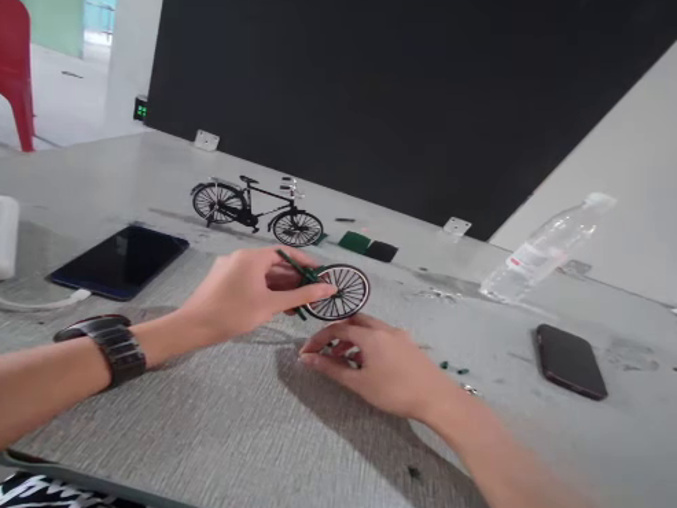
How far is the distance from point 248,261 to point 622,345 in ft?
2.153

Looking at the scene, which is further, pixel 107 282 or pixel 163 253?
pixel 163 253

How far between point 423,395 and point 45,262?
36.3 cm

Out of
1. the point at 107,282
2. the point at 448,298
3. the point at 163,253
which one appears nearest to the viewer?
the point at 107,282

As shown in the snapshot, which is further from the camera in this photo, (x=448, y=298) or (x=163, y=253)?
(x=448, y=298)

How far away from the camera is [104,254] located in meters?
0.415

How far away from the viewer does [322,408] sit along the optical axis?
0.323 m

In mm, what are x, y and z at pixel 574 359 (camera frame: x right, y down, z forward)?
(294, 176, 537)

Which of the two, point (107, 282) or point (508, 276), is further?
point (508, 276)

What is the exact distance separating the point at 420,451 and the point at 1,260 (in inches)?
15.44

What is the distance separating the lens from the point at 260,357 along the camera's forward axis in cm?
35.4

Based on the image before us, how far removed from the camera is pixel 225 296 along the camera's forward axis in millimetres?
297

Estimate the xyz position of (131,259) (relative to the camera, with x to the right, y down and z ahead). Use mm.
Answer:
(-211, 8, 423)

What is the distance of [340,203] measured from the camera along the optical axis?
33.08 inches

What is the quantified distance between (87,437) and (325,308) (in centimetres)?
21.2

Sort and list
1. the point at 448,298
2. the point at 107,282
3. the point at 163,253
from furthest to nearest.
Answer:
1. the point at 448,298
2. the point at 163,253
3. the point at 107,282

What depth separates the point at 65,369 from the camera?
222mm

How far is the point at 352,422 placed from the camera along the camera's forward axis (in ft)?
1.046

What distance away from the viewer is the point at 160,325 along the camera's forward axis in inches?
10.63

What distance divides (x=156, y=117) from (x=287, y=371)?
0.821 m

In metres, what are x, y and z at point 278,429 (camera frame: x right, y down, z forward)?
(-0.044, 0.169, 0.286)

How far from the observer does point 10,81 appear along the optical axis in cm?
208.2

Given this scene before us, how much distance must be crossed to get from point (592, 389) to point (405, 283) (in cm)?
27.5
